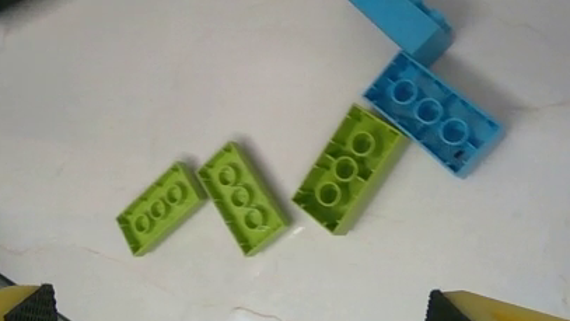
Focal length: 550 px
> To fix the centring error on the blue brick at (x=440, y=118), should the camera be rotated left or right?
Right.
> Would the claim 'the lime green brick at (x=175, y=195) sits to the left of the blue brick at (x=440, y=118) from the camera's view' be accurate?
Yes.
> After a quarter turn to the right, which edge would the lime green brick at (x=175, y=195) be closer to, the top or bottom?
Top.
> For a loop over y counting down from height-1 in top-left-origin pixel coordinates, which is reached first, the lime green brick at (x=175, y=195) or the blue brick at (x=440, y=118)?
The lime green brick.
